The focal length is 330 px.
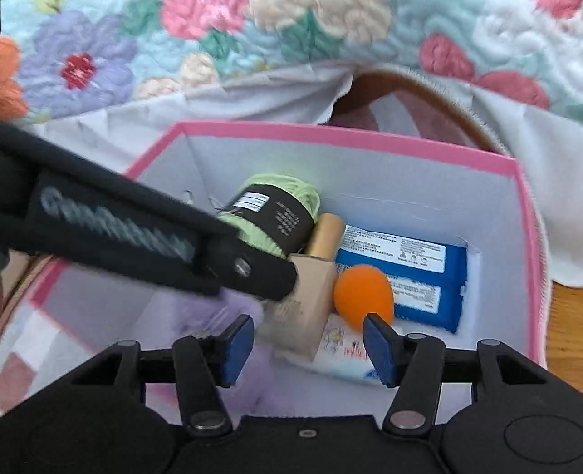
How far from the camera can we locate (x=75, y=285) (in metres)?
0.210

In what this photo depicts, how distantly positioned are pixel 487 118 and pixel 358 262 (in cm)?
15.4

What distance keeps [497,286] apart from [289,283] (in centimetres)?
15.1

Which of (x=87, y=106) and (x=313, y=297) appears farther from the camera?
(x=87, y=106)

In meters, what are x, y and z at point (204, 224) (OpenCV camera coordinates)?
(-0.018, -0.003, 0.070)

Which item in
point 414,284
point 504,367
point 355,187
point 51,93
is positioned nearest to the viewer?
point 504,367

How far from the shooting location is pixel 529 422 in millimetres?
45

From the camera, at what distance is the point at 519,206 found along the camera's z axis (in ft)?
0.577

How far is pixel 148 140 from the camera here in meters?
0.363

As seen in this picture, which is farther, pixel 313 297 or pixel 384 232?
pixel 384 232

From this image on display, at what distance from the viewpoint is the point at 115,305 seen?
0.252 m

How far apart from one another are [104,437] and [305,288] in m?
0.175

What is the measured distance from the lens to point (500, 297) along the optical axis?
0.591 feet

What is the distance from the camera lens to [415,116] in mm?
284

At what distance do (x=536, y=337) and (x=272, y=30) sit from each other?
11.56 inches

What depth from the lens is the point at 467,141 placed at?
0.238 meters

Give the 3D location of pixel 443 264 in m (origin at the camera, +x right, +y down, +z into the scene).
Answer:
(0.123, 0.022, 0.254)

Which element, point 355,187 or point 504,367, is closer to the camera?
point 504,367

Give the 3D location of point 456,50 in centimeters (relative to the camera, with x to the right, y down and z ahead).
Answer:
(11.4, -13.2, 19.0)

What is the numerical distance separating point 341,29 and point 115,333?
12.24 inches

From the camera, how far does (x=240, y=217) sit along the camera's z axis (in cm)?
24.0

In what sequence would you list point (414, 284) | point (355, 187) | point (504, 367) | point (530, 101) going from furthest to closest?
point (355, 187), point (414, 284), point (530, 101), point (504, 367)

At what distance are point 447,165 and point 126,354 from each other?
22.4 cm
